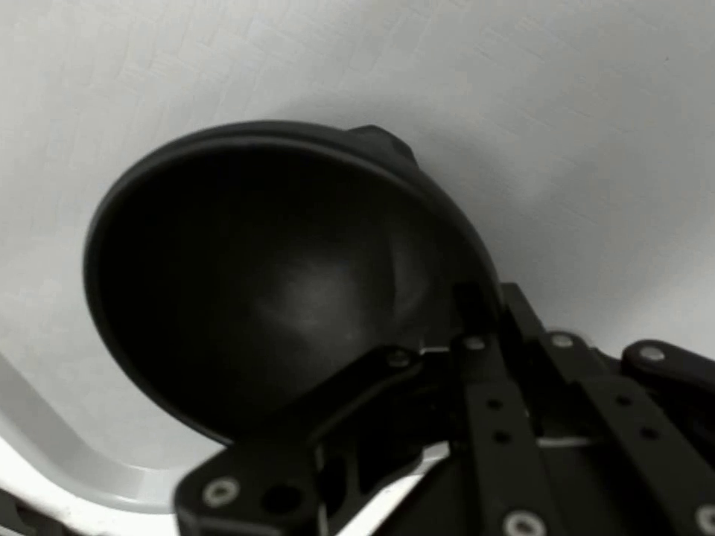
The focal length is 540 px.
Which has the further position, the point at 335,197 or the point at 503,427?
the point at 335,197

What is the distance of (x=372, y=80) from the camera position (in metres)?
0.18

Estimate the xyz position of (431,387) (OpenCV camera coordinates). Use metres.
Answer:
(0.016, 0.026, 0.119)

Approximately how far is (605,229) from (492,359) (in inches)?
4.67

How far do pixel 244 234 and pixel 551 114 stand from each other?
0.370ft

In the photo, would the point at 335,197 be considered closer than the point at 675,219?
Yes

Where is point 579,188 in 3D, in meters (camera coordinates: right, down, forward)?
(0.083, -0.030, 0.198)

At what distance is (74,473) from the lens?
0.30 meters

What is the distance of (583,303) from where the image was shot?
228mm

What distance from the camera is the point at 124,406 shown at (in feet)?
0.94

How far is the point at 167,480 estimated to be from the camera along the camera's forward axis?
313 millimetres

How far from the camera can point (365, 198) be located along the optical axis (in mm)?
182

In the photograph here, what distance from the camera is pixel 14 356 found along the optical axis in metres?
0.27

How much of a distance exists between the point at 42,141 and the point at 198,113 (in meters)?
0.06

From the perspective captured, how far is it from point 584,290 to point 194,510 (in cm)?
18.7

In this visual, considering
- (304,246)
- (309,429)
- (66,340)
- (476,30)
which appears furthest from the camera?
(66,340)

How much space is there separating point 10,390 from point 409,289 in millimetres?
208

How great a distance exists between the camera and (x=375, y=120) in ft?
0.62

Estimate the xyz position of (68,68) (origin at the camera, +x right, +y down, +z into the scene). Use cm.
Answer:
(-9.6, -6.7, 18.7)

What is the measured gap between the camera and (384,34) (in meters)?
0.17

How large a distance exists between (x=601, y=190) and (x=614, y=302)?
5.6 cm

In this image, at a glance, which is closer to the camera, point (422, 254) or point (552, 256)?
point (422, 254)

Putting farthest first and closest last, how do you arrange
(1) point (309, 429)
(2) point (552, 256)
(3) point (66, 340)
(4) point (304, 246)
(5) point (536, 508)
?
1. (3) point (66, 340)
2. (2) point (552, 256)
3. (4) point (304, 246)
4. (1) point (309, 429)
5. (5) point (536, 508)
